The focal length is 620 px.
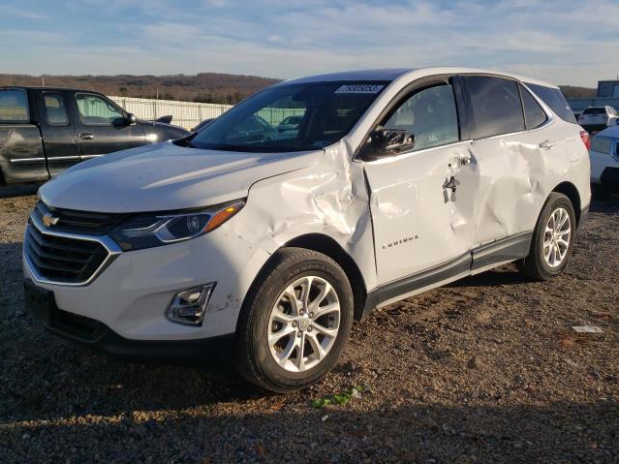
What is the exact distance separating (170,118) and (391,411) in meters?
9.47

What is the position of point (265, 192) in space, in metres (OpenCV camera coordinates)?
(-0.23, -0.21, 3.28)

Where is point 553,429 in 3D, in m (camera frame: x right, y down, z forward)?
(1.22, 0.99, 3.11)

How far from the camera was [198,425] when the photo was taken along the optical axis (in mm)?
3147

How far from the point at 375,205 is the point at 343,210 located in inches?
10.1

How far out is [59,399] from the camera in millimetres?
3404

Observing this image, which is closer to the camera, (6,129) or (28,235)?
(28,235)

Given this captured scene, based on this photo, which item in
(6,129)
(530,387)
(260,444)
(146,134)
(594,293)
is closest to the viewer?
(260,444)

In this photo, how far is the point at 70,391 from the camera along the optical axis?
3490 millimetres

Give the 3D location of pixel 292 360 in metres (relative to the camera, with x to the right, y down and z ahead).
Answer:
(-0.10, 0.71, 3.45)

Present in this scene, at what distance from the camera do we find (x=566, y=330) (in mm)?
4514

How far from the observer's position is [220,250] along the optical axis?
303 cm

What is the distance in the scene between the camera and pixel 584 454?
9.43 feet

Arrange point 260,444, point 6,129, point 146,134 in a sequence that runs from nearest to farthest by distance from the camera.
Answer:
point 260,444 → point 6,129 → point 146,134

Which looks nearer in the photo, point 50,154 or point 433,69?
point 433,69

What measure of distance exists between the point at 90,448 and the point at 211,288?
3.10ft

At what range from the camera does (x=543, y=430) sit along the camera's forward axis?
3097 mm

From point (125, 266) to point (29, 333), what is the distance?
171 centimetres

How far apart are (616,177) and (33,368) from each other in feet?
30.3

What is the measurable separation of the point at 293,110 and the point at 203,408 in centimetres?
221

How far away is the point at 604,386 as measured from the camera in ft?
11.8

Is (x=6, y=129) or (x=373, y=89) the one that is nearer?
(x=373, y=89)

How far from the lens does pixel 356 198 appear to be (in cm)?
368
